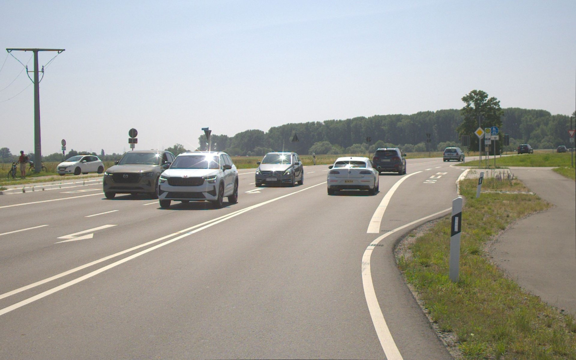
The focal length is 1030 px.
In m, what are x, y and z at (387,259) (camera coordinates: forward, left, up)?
(15.74, -1.55, -1.27)

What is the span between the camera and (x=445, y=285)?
12328mm

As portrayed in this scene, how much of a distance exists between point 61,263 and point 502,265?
6.78 metres

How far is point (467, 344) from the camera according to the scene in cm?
888

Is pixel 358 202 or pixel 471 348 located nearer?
pixel 471 348

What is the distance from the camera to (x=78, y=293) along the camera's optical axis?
11.8 meters

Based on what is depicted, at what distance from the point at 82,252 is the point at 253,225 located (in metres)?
6.77

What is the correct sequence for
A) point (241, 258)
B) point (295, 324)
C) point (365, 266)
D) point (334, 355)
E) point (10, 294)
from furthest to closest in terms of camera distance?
point (241, 258)
point (365, 266)
point (10, 294)
point (295, 324)
point (334, 355)

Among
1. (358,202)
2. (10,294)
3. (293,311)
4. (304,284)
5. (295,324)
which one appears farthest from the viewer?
(358,202)

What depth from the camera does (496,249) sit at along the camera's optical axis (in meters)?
19.4

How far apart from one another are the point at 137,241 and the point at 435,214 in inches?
422

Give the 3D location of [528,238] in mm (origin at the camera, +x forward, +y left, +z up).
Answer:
(21797, -5145, -1299)

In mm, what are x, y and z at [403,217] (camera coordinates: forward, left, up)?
(26209, -3006, -1040)

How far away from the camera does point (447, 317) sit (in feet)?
33.3

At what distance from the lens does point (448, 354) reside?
8289 millimetres

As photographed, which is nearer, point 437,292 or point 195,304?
point 195,304

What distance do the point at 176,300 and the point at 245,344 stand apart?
9.62 feet

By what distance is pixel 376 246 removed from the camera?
18.1m

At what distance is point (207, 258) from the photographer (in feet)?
52.3

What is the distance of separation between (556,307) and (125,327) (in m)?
5.20

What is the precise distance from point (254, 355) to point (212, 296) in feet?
11.2

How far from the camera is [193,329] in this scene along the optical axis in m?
9.23

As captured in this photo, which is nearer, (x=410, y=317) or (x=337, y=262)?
(x=410, y=317)
